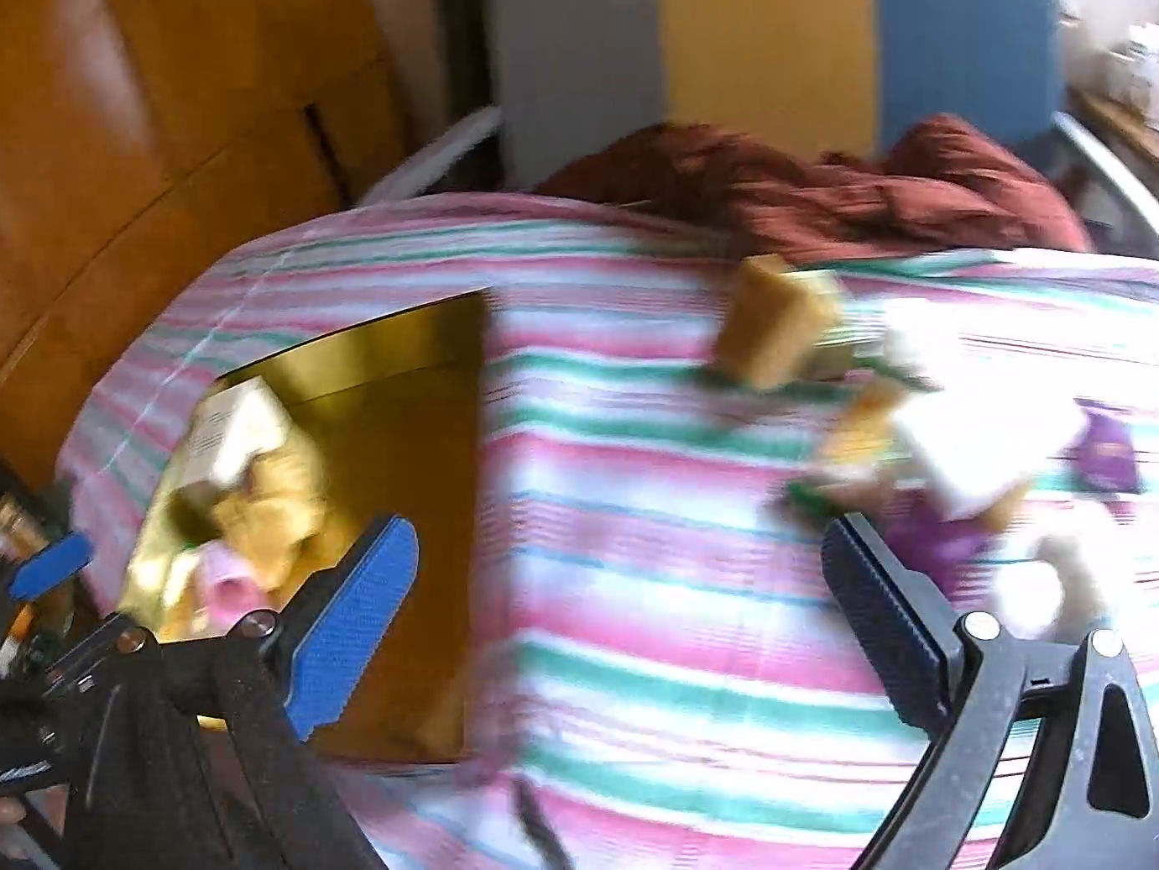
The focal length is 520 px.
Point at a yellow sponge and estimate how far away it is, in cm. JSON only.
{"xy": [776, 318], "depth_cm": 26.8}
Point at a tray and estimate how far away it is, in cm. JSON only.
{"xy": [384, 398], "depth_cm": 35.3}
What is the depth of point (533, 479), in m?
0.28
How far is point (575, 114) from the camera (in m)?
0.94
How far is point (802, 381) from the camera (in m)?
0.30
